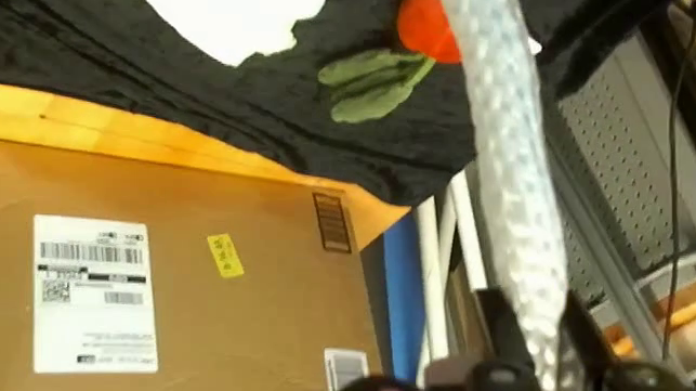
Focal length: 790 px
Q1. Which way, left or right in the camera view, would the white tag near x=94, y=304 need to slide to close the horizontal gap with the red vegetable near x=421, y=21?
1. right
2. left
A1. 1

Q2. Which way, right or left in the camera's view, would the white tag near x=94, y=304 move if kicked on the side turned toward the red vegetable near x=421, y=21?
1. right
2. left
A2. 2

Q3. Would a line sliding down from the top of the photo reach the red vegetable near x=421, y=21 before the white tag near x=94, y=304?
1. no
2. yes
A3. 2

